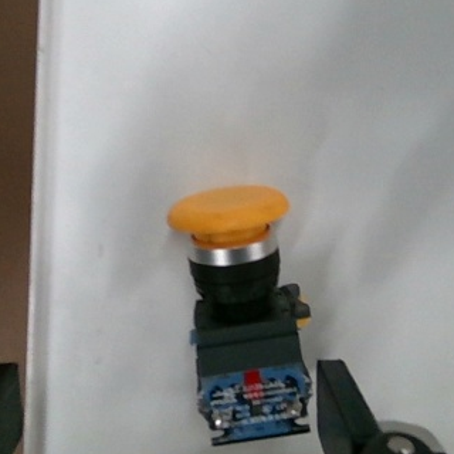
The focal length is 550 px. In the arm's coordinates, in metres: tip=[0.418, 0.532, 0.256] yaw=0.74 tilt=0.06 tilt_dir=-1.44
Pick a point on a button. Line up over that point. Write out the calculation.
Button: at (239, 300)
Spot straight below the gripper: (180, 301)
Error right in the picture ≈ 0.022 m
Error up in the picture ≈ 0.012 m
Picture right, in the arm's axes = (cos(yaw), sin(yaw)) = (cos(0.74), sin(0.74)) = (0.738, 0.674)
Picture up, in the arm's axes = (-sin(yaw), cos(yaw)) = (-0.674, 0.738)
Move = error right × picture right + error up × picture up = 0.022 × (0.738, 0.674) + 0.012 × (-0.674, 0.738) = (0.008, 0.024) m
Target = tip + move = (0.418, 0.532) + (0.008, 0.024) = (0.426, 0.556) m
Length of the move = √(0.008² + 0.024²) = 0.025 m
Lined up already (within 0.02 m)? 0.025 ≥ 0.02, so no
